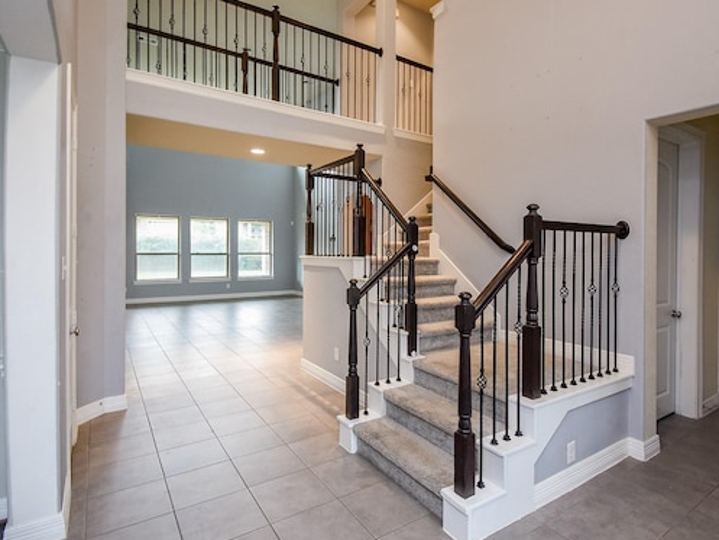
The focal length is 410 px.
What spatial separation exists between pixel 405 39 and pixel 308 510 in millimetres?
7034

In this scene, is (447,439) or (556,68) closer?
(447,439)

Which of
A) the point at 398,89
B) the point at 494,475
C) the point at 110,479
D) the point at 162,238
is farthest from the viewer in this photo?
the point at 162,238

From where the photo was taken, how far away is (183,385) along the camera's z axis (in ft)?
14.7

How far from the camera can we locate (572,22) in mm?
2994

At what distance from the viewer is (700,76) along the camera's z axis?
2.35 metres

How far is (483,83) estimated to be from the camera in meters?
3.77

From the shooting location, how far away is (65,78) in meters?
2.18

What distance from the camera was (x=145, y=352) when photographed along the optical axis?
5.92m

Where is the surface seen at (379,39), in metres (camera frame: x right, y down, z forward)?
(0.29, -3.15, 5.52)

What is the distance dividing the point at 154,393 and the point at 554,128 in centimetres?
443

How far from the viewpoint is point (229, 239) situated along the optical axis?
11778 mm

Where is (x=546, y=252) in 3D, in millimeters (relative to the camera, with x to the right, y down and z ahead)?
(1494, -143, 3212)

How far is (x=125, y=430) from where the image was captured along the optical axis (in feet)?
11.2

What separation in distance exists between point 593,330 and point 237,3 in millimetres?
4910

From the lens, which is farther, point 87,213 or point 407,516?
point 87,213

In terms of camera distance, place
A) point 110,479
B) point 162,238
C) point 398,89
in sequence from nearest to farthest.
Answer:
1. point 110,479
2. point 398,89
3. point 162,238

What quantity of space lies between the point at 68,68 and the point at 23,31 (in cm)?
58

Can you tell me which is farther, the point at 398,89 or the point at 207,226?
the point at 207,226

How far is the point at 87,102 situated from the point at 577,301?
4.31m

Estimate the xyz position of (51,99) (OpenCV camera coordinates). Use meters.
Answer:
(-1.44, -0.81, 2.00)

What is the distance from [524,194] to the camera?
343 centimetres

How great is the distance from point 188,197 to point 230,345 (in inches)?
246
